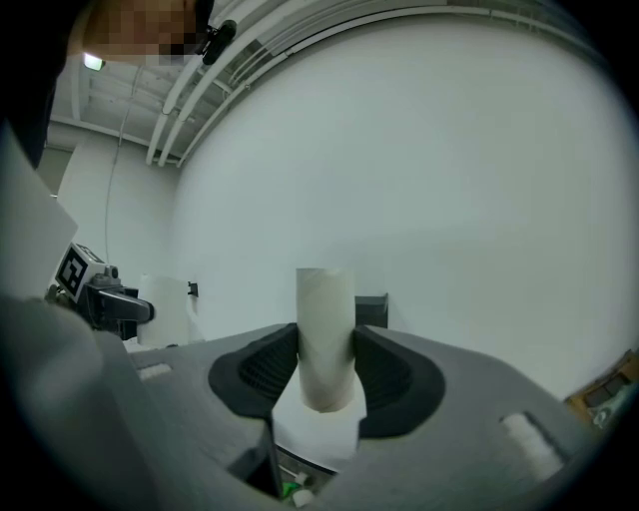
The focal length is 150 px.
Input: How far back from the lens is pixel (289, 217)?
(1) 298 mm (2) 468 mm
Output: (2)
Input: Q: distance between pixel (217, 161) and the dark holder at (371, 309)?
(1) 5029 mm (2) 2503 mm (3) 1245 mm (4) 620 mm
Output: (3)
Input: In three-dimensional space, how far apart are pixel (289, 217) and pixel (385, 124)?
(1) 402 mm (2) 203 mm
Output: (1)
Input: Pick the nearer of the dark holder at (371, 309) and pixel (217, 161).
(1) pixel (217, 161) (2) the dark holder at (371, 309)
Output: (2)
